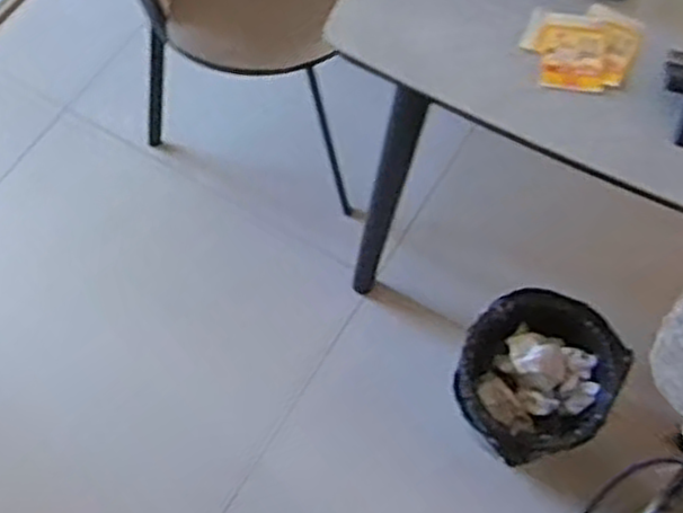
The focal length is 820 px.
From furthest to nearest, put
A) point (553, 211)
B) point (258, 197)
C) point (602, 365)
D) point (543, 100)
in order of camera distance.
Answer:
point (258, 197), point (553, 211), point (602, 365), point (543, 100)

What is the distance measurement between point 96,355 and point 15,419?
185 mm

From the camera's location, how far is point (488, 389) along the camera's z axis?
51.69 inches

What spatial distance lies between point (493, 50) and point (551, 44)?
0.219ft

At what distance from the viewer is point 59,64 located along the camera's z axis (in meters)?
1.723

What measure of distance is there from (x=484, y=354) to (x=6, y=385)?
3.037ft

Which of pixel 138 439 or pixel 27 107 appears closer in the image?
pixel 138 439

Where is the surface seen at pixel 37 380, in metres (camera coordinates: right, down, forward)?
(-0.588, 0.240, 1.595)

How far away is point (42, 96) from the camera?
1.714 meters

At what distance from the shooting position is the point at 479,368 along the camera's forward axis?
1317mm

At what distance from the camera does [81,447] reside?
154.2 centimetres

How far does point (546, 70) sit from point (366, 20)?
0.211m

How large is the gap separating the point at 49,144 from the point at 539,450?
1153mm

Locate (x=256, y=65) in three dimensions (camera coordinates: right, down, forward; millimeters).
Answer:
(-136, -305, 1303)

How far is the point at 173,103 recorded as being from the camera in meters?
1.658

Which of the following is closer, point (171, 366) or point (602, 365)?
point (602, 365)

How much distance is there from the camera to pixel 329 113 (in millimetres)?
1470

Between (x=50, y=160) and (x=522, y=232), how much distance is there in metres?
0.982

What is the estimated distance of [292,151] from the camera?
63.43 inches

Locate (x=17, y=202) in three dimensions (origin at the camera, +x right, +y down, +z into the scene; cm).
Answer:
(-67.9, -11.3, 170.7)

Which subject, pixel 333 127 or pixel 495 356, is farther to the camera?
pixel 333 127

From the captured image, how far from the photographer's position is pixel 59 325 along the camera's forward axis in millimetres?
1639

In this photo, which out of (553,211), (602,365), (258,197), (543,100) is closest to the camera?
(543,100)
